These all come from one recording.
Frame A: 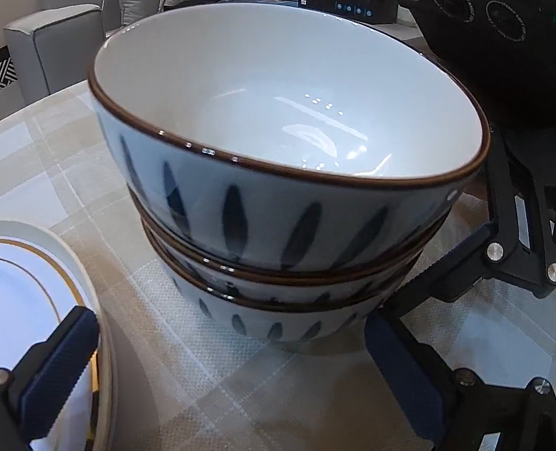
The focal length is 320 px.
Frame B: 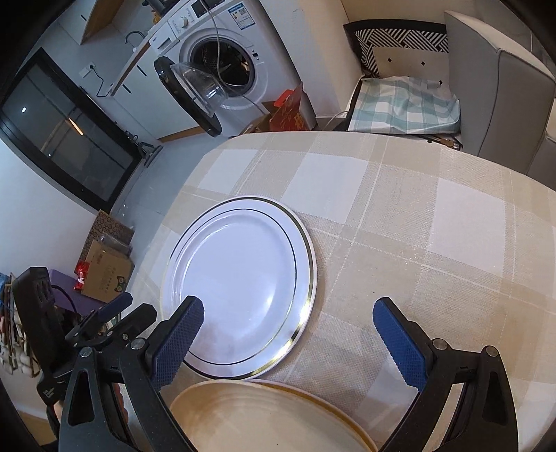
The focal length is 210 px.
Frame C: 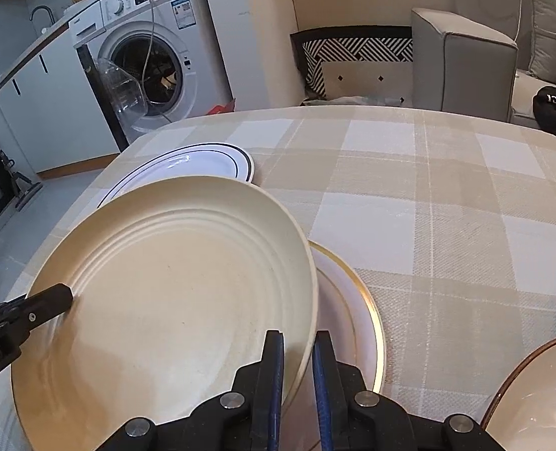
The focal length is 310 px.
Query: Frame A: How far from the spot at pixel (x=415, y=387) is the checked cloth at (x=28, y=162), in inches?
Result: 12.9 inches.
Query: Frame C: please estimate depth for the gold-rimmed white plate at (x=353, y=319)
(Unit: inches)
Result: 6.3 inches.
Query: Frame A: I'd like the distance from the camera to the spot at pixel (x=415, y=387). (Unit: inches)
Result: 3.0 inches.
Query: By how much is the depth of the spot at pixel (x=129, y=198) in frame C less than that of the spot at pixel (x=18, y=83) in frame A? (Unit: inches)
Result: 28.3 inches.
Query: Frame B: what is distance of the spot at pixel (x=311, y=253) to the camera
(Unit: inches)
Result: 6.7 inches.
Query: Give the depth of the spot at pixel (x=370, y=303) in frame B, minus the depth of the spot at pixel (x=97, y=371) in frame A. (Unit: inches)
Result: 1.6 inches.
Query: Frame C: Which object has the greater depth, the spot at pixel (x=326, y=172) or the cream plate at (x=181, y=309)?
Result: The spot at pixel (x=326, y=172).
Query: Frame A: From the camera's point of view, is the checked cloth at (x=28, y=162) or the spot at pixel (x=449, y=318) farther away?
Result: The checked cloth at (x=28, y=162).
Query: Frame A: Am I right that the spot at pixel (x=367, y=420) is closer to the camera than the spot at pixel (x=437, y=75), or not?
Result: No.
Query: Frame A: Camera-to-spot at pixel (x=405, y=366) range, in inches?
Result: 3.3 inches.
